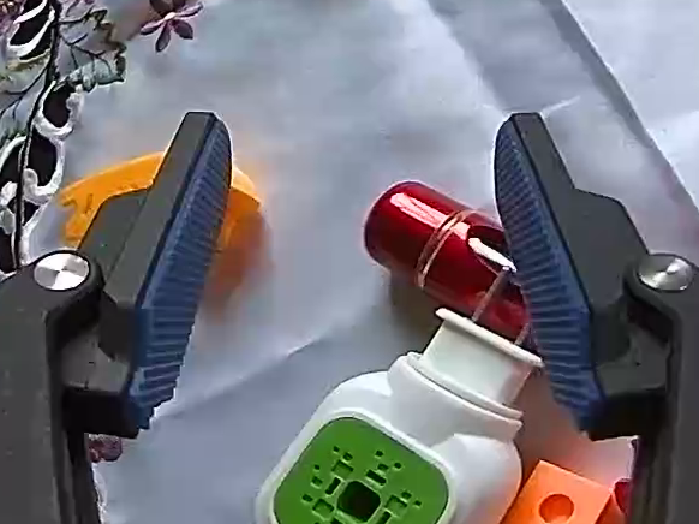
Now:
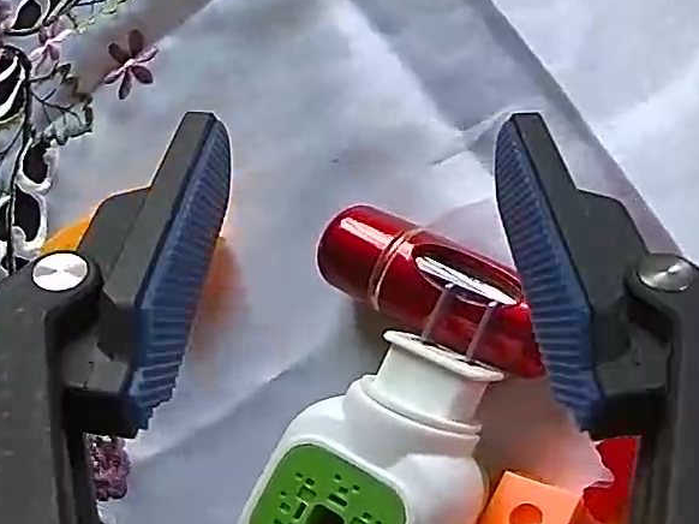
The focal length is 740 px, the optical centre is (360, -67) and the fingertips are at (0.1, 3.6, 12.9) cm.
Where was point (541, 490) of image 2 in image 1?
[573, 481]
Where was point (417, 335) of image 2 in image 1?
[468, 316]
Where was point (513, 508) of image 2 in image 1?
[544, 498]
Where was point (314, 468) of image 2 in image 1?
[353, 442]
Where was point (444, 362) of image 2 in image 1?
[499, 344]
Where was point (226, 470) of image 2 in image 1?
[238, 442]
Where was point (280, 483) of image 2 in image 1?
[314, 457]
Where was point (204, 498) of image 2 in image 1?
[213, 470]
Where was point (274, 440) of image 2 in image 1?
[306, 412]
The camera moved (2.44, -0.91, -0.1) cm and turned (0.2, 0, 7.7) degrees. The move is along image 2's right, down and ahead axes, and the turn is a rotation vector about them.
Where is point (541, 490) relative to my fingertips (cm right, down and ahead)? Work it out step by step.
Same point in image 1: (573, 481)
Lens distortion: too large to triangulate
Depth ≈ 13.3 cm
Right of the camera ≈ 4.2 cm
Down from the camera ≈ 13.0 cm
Offset = (right, down, depth) - fingertips = (4.2, 13.0, 13.3) - (0.1, 3.6, 12.9) = (4.1, 9.4, 0.4) cm
If I closed now, would that point be between the fingertips? no
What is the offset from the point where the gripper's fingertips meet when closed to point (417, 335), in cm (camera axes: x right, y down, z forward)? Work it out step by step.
Same point in image 1: (468, 316)
Lens distortion: too large to triangulate
Depth ≈ 16.3 cm
Right of the camera ≈ 1.4 cm
Down from the camera ≈ 9.9 cm
Offset = (right, down, depth) - fingertips = (1.4, 9.9, 16.3) - (0.1, 3.6, 12.9) = (1.3, 6.3, 3.4) cm
If I closed now, would that point be between the fingertips? no
